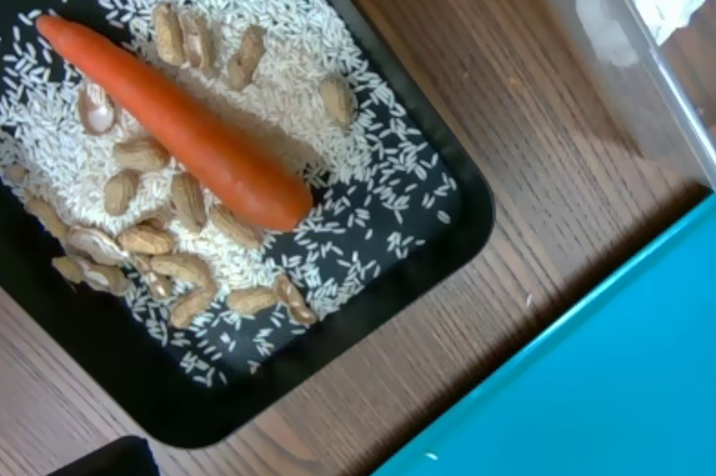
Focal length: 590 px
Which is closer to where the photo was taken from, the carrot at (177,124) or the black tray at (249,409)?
the carrot
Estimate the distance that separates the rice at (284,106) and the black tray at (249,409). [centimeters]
approximately 14.4 centimeters
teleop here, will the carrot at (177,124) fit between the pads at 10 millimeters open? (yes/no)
no
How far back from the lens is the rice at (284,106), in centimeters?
approximately 26.3 centimeters
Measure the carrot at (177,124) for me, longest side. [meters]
approximately 0.124 meters
